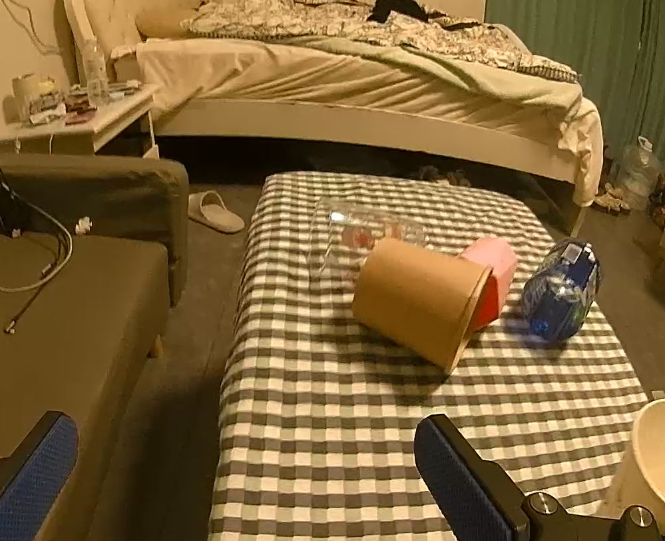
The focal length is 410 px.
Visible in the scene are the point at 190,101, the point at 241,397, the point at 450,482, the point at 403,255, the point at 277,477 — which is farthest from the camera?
the point at 190,101

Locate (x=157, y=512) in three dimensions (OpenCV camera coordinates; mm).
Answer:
(-300, 441, 598)

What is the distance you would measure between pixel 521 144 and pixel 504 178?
1.413 feet

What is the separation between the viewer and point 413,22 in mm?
1633

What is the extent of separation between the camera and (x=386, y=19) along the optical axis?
1.620m

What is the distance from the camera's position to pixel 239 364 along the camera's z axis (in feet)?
0.947

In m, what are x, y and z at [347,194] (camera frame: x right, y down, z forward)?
(0.021, -0.097, 0.522)

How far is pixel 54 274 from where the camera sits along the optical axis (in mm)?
620

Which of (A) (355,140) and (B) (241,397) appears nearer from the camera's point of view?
(B) (241,397)

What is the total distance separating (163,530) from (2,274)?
57.9 centimetres

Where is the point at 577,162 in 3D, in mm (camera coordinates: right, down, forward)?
(1050, -456, 1454)

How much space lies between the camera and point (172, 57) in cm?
123.8

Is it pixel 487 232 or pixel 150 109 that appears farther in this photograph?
pixel 150 109

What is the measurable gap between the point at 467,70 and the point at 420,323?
1340 millimetres

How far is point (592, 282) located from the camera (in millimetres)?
343

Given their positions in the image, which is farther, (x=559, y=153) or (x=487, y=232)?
(x=559, y=153)

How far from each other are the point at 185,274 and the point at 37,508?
0.835m

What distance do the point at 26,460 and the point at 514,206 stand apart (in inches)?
24.66

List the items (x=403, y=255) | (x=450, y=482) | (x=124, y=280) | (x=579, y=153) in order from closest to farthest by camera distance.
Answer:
(x=450, y=482) < (x=403, y=255) < (x=124, y=280) < (x=579, y=153)

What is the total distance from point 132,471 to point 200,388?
244 millimetres

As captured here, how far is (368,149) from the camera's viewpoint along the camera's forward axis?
5.631 ft

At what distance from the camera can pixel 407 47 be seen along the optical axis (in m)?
1.318

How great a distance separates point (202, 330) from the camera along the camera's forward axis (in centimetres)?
97.2
